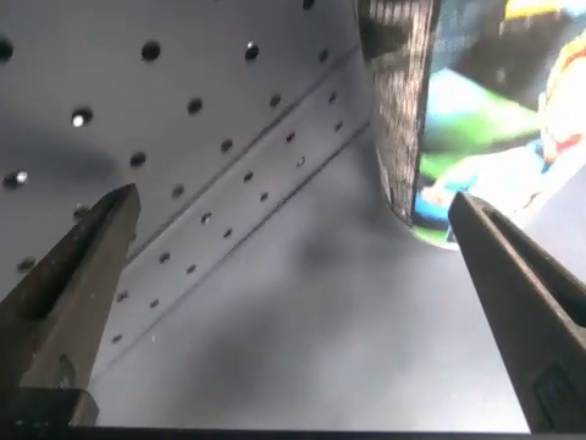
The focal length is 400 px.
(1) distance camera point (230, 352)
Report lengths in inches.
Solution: 7.5 in
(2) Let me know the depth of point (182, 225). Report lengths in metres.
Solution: 0.161 m
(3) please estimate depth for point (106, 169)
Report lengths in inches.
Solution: 4.6 in
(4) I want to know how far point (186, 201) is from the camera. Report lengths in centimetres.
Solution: 15.2 cm
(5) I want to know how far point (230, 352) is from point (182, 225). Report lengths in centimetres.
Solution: 7.0 cm
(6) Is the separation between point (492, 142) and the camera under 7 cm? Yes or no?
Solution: No
